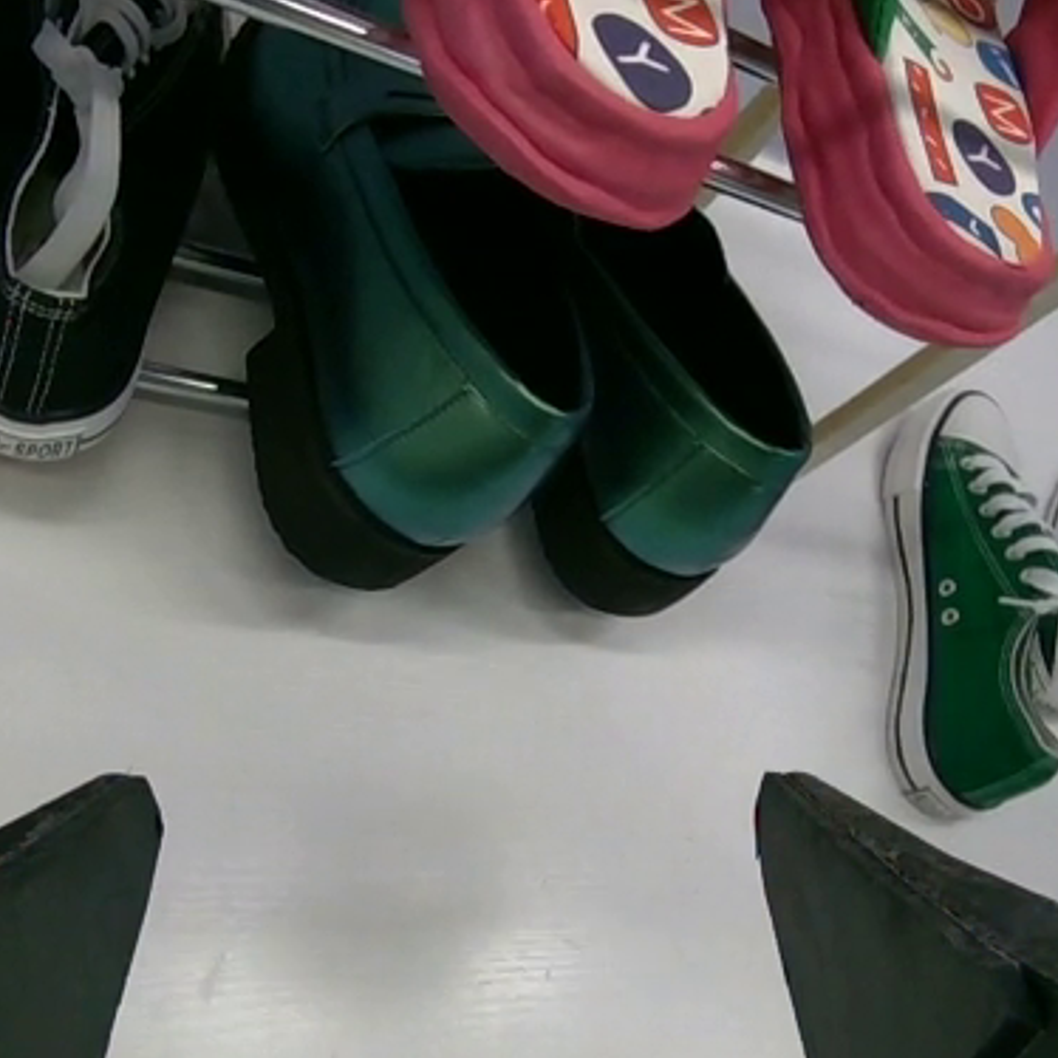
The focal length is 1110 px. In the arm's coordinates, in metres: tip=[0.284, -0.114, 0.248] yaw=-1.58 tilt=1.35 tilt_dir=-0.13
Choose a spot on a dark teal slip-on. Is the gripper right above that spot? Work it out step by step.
Dark teal slip-on: pixel (694, 445)
Where the gripper would land: (106, 1012)
Error right in the picture: about 0.150 m
Error up in the picture: about 0.185 m
Picture right, in the arm's axes = (cos(yaw), sin(yaw)) = (cos(-1.58), sin(-1.58)) = (-0.009, -1.000)
Picture up, in the arm's axes = (-sin(yaw), cos(yaw)) = (1.000, -0.009)
Move = error right * picture right + error up * picture up = 0.150 * (-0.009, -1.000) + 0.185 * (1.000, -0.009) = (0.184, -0.152) m
Goal = tip + move = (0.284, -0.114) + (0.184, -0.152) = (0.468, -0.266) m
Distance to move = sqrt(0.184^2 + (-0.152)^2) = 0.239 m
Lined up (within 0.02 m)? 0.239 >= 0.02, so no
